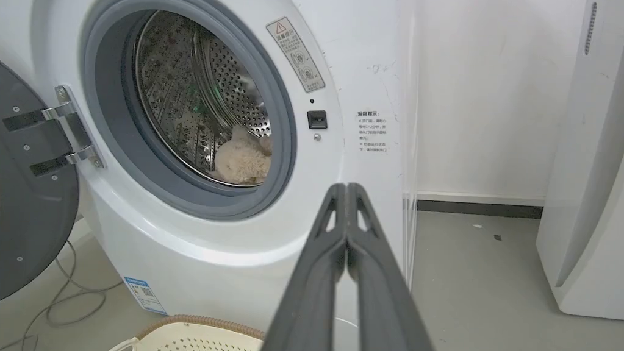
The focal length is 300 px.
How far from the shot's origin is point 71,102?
48.8cm

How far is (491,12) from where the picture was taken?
0.613 m

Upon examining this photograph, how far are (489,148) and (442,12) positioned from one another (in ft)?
1.198

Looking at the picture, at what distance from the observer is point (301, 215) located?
441 mm

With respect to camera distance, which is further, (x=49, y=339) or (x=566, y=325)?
(x=49, y=339)

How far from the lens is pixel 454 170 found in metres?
0.828

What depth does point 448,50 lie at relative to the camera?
0.682 meters

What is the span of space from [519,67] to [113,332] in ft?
3.741

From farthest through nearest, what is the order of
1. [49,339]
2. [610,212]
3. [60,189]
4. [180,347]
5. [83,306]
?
[83,306], [49,339], [180,347], [60,189], [610,212]

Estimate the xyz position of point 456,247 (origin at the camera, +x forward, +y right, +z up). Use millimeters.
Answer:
(777, 392, -196)

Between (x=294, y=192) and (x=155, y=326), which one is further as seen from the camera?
(x=155, y=326)

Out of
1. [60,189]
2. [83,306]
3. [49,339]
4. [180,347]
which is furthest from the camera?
[83,306]

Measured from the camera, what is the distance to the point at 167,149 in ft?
1.942

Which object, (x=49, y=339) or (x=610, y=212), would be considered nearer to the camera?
(x=610, y=212)

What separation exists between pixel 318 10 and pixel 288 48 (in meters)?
0.058

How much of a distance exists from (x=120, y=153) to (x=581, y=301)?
0.871 meters

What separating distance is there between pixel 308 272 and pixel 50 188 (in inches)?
23.11

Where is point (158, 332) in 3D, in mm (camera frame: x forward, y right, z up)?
(547, -268, -276)

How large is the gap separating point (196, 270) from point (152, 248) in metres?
0.095

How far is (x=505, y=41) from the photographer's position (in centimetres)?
62.9

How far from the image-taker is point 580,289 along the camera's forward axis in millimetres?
500

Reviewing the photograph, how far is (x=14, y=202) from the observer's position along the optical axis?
0.482m

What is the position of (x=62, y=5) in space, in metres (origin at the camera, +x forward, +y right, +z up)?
(0.411, -0.328, 0.224)
